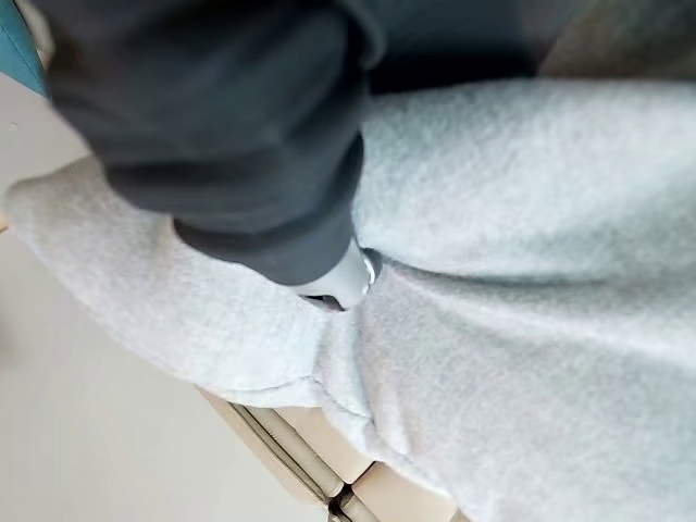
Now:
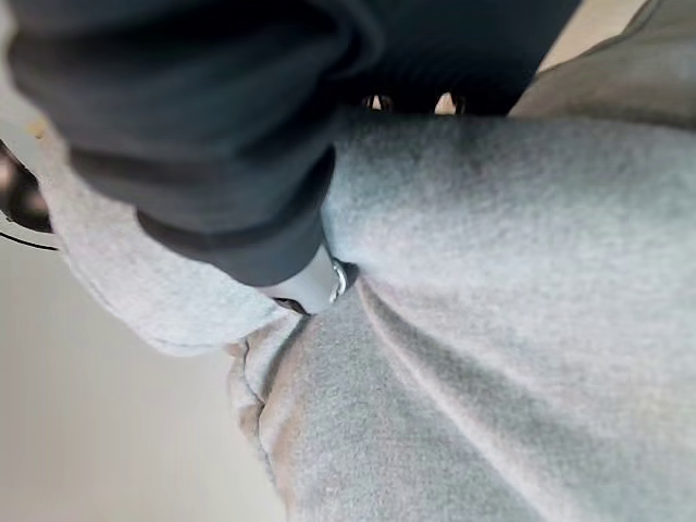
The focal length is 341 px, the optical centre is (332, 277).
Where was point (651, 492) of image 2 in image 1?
out of view
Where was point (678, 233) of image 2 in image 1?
out of view
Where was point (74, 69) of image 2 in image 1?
on the gripper
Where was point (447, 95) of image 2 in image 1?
out of view
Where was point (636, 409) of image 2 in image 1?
out of view
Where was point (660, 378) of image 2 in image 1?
out of view
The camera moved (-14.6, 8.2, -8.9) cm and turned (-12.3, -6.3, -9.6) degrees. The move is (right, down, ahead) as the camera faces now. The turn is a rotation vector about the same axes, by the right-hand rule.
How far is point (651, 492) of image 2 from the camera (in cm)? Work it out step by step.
Match in image 1: out of view, so can't triangulate
Depth by eye: about 9.5 cm
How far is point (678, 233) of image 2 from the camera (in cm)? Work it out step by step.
Match in image 1: out of view, so can't triangulate
Depth by eye: about 7.5 cm
